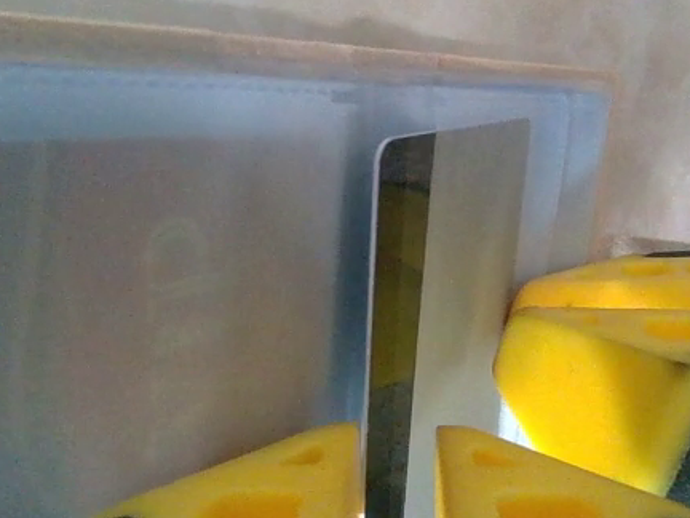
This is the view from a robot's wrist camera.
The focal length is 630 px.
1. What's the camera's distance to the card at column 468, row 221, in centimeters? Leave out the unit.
11.8
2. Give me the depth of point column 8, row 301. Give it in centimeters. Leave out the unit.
6.5
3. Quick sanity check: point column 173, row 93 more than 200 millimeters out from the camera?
No.
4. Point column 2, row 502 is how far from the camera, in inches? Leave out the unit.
2.7
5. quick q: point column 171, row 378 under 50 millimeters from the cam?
No.
